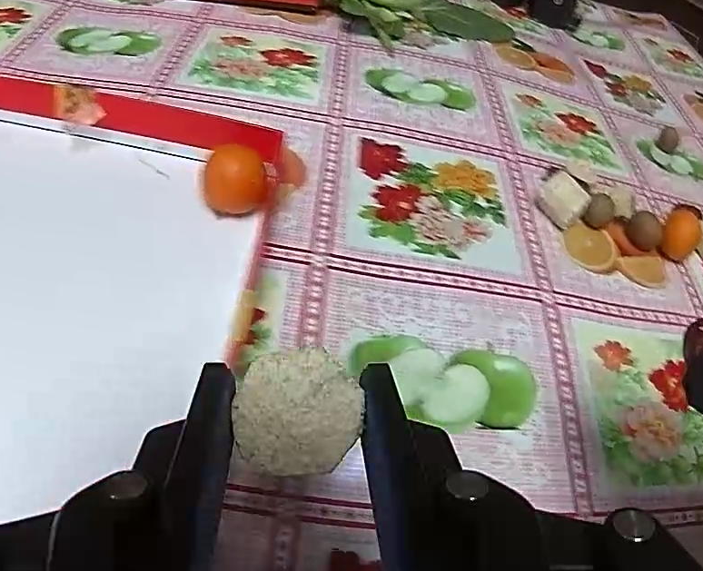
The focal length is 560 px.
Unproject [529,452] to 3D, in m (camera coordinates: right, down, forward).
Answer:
(0.071, 0.067, 0.209)

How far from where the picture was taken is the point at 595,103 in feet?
1.419

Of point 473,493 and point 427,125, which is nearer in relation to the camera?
point 473,493

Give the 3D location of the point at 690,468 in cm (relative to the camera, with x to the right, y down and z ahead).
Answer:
(15.8, 8.7, 21.6)

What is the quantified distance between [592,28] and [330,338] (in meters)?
0.553

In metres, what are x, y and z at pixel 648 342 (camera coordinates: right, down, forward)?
(0.155, 0.032, 0.262)

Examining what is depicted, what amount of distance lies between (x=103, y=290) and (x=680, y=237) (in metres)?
0.313

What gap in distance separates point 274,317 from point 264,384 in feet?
0.394

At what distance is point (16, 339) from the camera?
0.599 feet

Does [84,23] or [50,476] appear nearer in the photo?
[50,476]

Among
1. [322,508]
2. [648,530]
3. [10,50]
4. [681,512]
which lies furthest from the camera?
[10,50]

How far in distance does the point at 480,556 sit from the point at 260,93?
1.033ft

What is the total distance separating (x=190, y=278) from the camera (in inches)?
8.80

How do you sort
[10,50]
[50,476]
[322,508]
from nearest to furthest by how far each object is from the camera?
1. [50,476]
2. [322,508]
3. [10,50]

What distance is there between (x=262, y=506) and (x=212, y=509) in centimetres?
10.0

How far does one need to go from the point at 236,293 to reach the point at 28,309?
8.5cm

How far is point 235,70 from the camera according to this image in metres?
0.345

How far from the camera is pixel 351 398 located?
10.8 cm

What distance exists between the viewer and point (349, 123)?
0.328 m

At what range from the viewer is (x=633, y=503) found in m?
0.200

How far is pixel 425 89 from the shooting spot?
37.2 cm

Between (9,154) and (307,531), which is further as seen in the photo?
(9,154)

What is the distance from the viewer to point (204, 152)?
27.1 centimetres
